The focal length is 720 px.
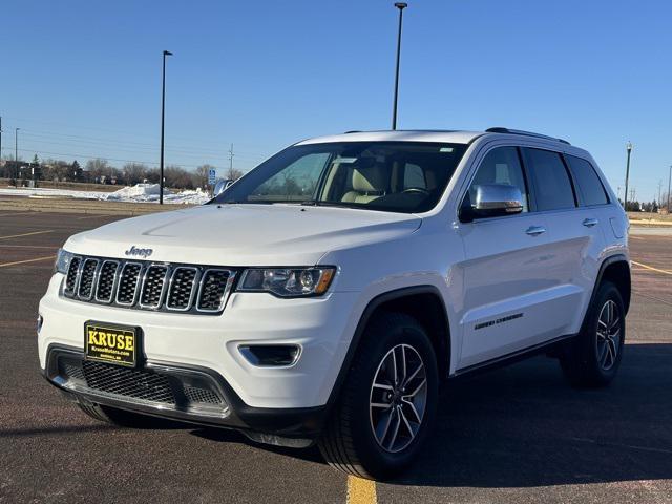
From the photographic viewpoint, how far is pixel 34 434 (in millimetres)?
4375

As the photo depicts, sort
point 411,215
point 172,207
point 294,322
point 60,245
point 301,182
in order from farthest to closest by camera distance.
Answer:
point 172,207 > point 60,245 > point 301,182 > point 411,215 > point 294,322

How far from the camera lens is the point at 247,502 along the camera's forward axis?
11.6ft

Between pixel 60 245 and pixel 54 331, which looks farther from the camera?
pixel 60 245

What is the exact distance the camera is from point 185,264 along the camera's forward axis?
346 cm

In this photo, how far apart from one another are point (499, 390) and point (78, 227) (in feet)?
61.3

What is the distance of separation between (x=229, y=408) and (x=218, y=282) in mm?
590

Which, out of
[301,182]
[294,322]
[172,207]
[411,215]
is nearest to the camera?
[294,322]

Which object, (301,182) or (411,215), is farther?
(301,182)

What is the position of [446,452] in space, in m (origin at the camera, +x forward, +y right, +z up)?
(4.34, 0.67, -1.20)

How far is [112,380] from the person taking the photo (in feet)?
11.9

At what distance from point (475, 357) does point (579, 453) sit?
844 mm

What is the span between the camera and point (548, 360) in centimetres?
712

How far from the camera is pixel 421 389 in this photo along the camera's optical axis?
4.08 m

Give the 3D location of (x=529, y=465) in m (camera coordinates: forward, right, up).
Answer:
(4.15, 1.11, -1.23)

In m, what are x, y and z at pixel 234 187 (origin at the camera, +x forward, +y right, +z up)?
(5.45, -0.76, 0.49)

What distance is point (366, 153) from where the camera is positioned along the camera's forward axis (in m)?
5.11

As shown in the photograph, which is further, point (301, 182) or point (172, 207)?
point (172, 207)

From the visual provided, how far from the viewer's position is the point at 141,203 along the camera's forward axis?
44906mm

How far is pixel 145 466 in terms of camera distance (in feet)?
13.0

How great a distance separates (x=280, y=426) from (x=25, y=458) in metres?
1.62

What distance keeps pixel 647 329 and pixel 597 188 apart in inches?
125

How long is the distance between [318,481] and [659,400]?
321 centimetres
